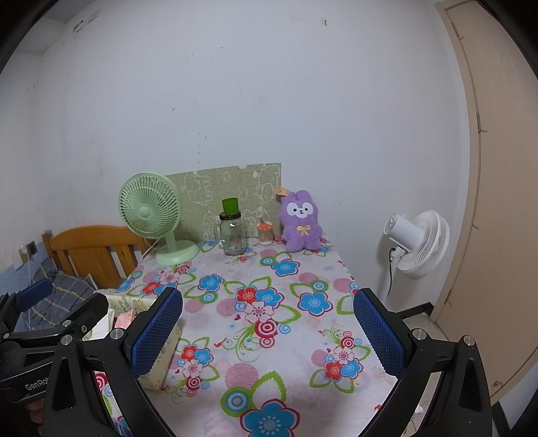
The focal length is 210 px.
To fit around the purple plush bunny, the fingers should spread twelve centimetres.
Looking at the purple plush bunny and the cloth seen at (275, 354), the camera sits closer to the cloth.
The segment joining the cloth seen at (275, 354) and the green desk fan seen at (150, 204) has a length of fifty-one centimetres.
The distance between the lens and the green desk fan is fifty-three centimetres.
